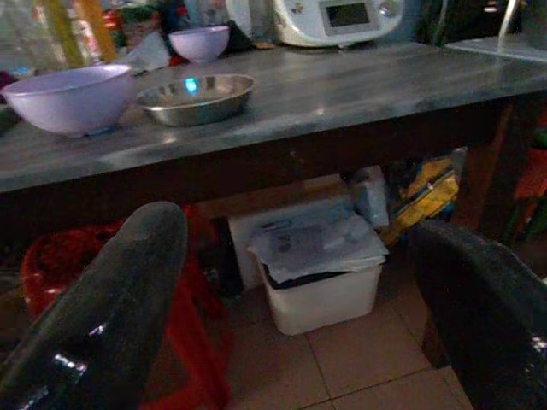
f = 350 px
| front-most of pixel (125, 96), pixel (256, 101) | pixel (125, 96) |
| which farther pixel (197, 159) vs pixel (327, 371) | pixel (327, 371) |
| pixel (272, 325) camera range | 1.046 m |
